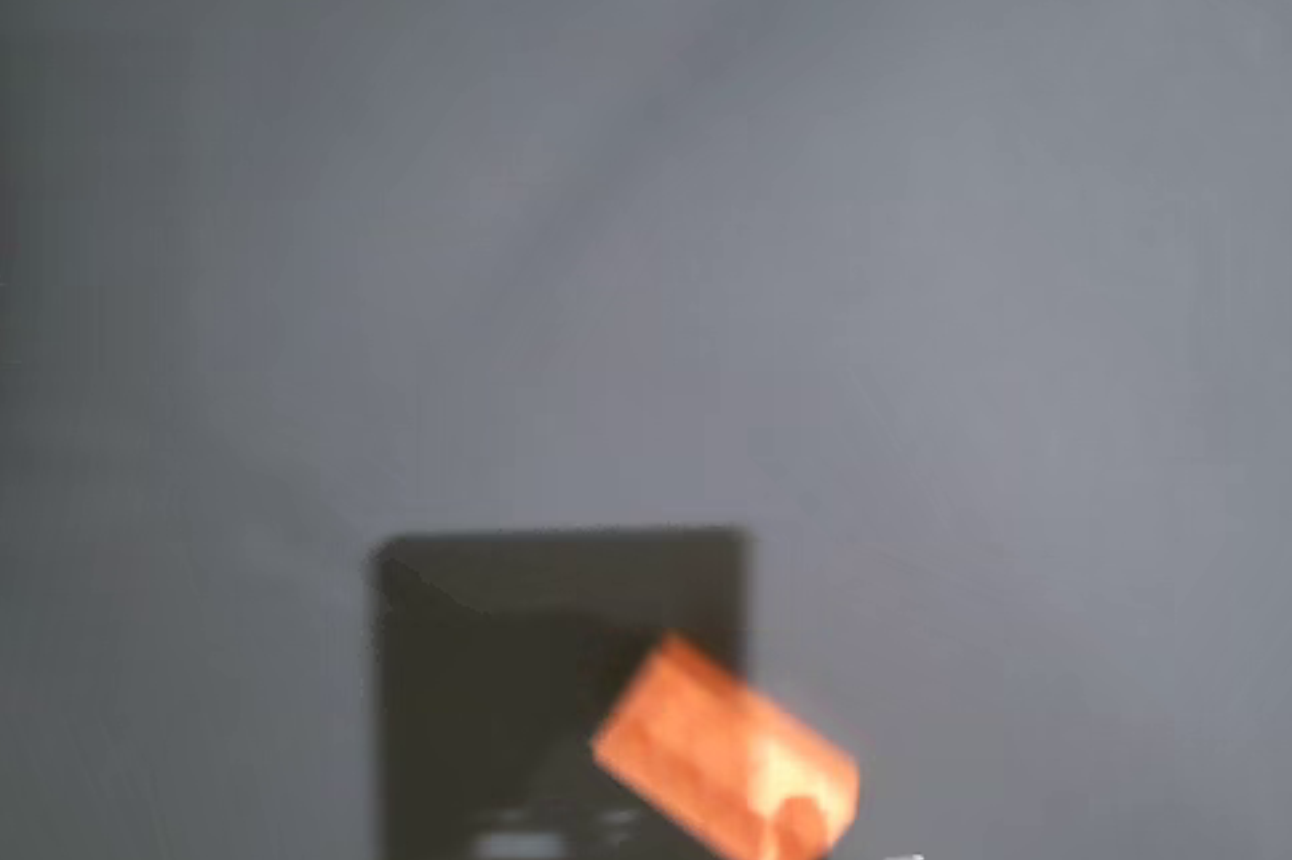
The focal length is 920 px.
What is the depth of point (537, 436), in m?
0.134
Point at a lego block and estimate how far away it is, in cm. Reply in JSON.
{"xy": [730, 765], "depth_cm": 13.1}
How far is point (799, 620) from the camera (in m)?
0.131
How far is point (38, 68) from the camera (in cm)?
13.8
